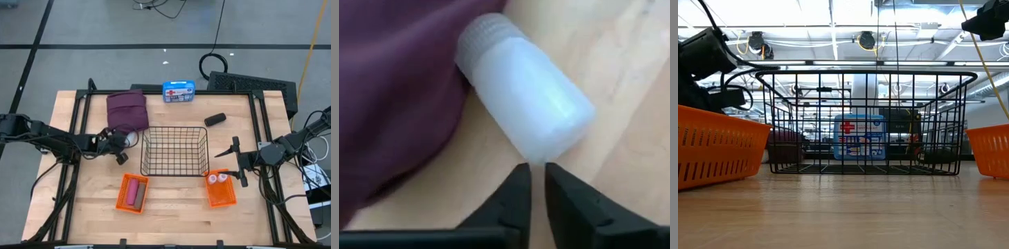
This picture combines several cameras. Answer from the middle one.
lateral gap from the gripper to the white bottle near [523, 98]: 6mm to the left
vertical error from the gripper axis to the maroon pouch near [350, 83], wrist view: 41mm up
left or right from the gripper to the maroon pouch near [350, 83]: left
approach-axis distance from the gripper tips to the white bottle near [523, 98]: 7mm
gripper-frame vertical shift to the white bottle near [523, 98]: 29mm up
